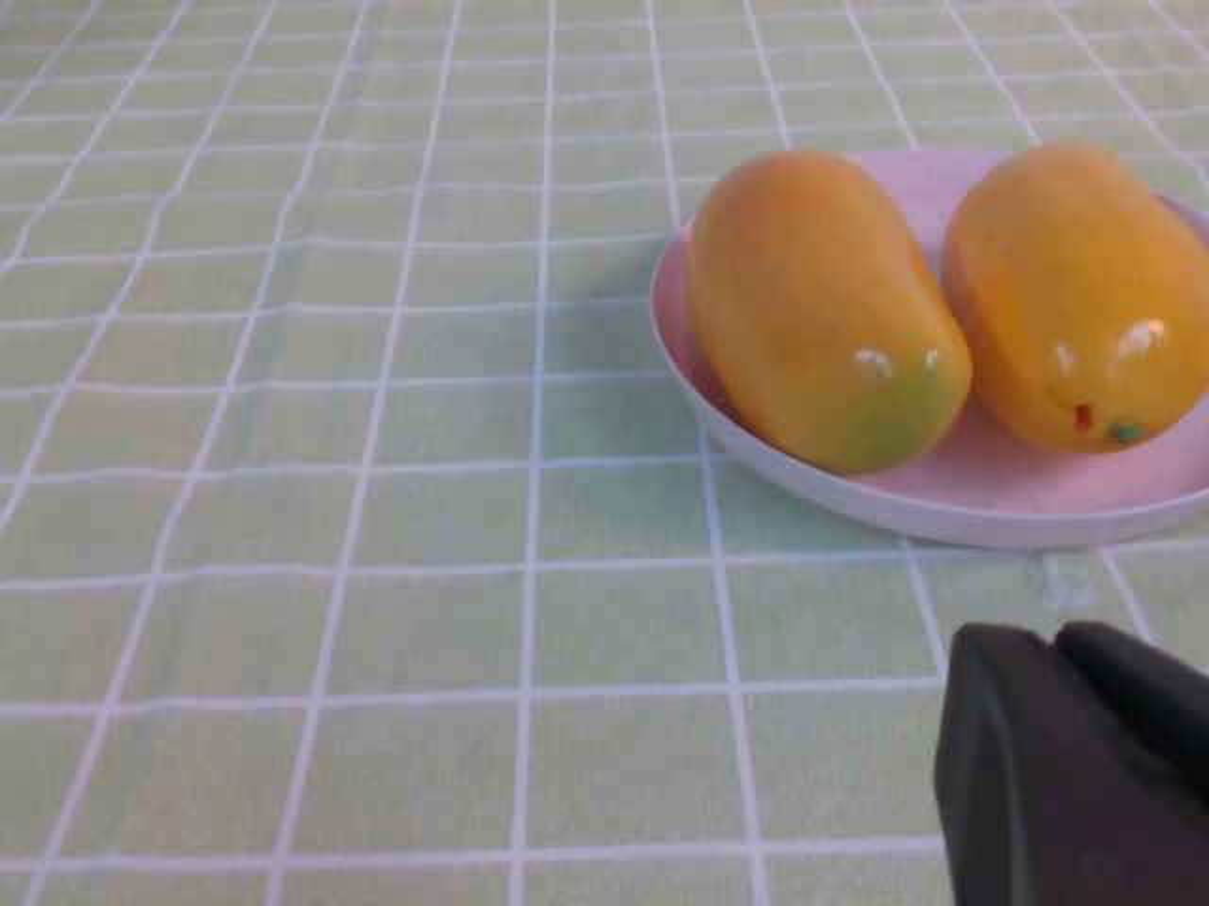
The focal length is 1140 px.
the fruits near (822, 312)_width (mm):
61
the pink plate near (983, 499) distance to camera (mm):
299
sensor-to-fruits near (822, 312) distance (mm):
276
3D distance between the pink plate near (983, 499) and the fruits near (822, 312) (mm):
69
